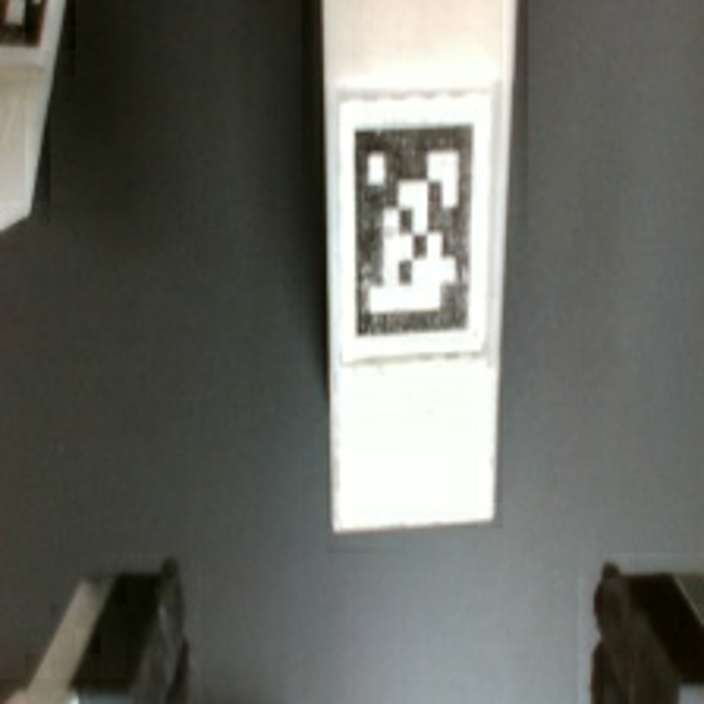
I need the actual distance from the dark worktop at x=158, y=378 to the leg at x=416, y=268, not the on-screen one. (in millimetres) about 65 mm
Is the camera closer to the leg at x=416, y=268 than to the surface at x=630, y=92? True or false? true
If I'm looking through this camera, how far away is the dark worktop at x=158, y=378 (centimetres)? about 12 cm
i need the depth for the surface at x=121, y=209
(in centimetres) about 11 cm
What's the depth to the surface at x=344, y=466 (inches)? about 4 in
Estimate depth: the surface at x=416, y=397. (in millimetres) about 90 mm
